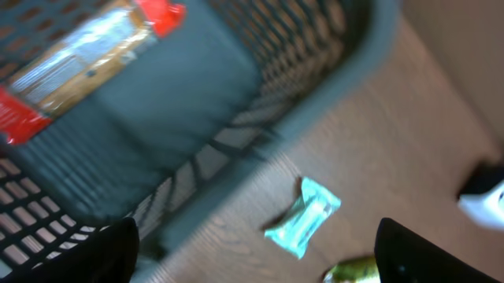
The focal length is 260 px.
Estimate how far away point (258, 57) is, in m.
0.401
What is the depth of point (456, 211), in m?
0.542
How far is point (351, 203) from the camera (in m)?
0.491
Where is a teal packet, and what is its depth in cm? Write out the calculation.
Pixel: (317, 203)
Edges: (281, 247), (325, 187)
Apparent size = sqrt((325 - 281)^2 + (247 - 187)^2) = 74 px
Real size ≈ 13.2 cm
Distance = focal length * real size / apparent size = 260 * 13.2 / 74 = 46.4 cm
